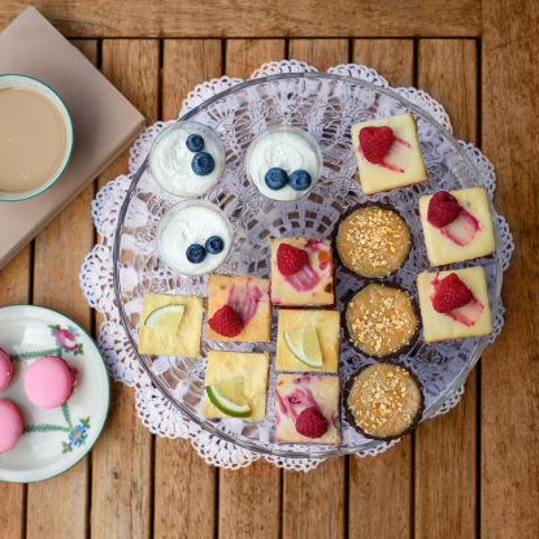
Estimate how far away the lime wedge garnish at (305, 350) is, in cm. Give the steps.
Edges: (313, 327), (313, 367)
Real span: about 3.1 cm
Apparent span = 367 - 327 = 40 px
Focal length: about 1150 px
Distance = focal length * real span / apparent span = 1150 * 3.1 / 40 = 89.1 cm
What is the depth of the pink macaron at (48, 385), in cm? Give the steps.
Edges: (23, 379), (77, 379)
Real span: about 4.5 cm
Apparent span = 77 - 23 = 54 px
Distance = focal length * real span / apparent span = 1150 * 4.5 / 54 = 95.8 cm
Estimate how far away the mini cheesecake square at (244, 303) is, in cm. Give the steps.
Edges: (238, 276), (238, 341)
Real span: about 5.2 cm
Apparent span = 341 - 276 = 65 px
Distance = focal length * real span / apparent span = 1150 * 5.2 / 65 = 92.0 cm
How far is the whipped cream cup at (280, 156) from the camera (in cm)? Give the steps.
Edges: (244, 163), (322, 163)
Real span: about 6.2 cm
Apparent span = 322 - 244 = 78 px
Distance = focal length * real span / apparent span = 1150 * 6.2 / 78 = 91.4 cm
